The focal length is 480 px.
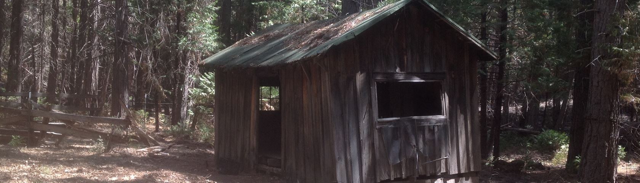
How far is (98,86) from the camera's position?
25.0 metres

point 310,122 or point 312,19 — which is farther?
point 312,19

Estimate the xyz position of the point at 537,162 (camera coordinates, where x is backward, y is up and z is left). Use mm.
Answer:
(-14211, -2108, -6415)

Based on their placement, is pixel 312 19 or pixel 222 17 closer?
pixel 312 19

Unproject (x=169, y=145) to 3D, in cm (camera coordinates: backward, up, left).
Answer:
(-1379, -153, 432)

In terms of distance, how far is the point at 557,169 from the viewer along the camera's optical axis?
1348cm

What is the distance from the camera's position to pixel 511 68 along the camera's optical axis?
14867 mm

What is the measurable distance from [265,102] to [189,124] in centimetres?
326

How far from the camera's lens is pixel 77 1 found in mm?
23469

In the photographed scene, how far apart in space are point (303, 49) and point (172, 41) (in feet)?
36.0

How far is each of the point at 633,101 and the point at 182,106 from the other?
48.6 ft

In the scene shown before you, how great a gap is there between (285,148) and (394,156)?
2.17m

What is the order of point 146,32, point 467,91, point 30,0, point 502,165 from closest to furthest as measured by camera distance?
point 467,91, point 502,165, point 146,32, point 30,0

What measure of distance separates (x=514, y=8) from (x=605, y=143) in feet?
16.5

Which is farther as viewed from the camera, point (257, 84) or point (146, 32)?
point (146, 32)

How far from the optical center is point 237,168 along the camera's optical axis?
1073 cm

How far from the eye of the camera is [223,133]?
11453 mm

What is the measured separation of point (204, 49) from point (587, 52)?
1248 centimetres

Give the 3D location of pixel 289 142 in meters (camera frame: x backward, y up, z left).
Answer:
(-9.19, -0.97, 0.59)

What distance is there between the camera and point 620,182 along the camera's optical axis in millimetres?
11047

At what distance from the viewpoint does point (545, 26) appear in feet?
40.8

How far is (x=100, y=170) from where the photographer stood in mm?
9938

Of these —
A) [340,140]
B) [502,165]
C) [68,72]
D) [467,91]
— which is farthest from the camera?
[68,72]
